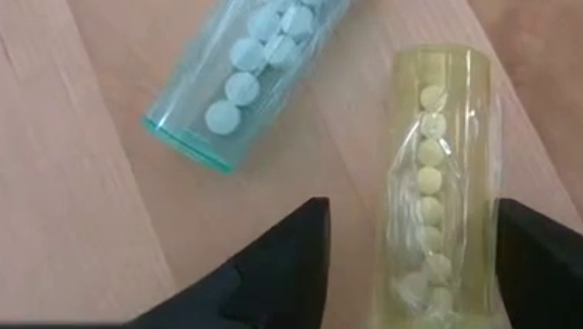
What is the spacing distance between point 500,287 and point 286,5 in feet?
0.25

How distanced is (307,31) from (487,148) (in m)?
0.05

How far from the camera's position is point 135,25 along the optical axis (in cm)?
13.2

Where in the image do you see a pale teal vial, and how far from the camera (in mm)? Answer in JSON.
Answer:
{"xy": [262, 25], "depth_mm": 105}

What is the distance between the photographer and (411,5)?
124mm

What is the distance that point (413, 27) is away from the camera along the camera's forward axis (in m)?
0.12

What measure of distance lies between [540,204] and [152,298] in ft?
0.30

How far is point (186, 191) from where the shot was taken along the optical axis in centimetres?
12.3

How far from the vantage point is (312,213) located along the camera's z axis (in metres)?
0.10

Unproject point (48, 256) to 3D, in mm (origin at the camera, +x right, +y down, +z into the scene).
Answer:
(-55, 21, 125)

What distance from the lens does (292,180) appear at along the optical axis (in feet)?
0.40

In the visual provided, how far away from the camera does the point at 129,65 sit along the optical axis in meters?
0.13

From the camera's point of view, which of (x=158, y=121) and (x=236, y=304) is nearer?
(x=236, y=304)

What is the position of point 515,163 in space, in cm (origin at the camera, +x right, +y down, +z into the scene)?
(5.4, 0.0, 11.4)

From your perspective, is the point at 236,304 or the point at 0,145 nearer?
the point at 236,304

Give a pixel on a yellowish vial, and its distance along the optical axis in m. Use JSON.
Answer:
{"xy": [428, 230], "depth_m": 0.109}

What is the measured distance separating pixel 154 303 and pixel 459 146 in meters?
0.08

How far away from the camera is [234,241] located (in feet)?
0.39

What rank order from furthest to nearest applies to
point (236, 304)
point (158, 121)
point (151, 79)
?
point (151, 79)
point (158, 121)
point (236, 304)
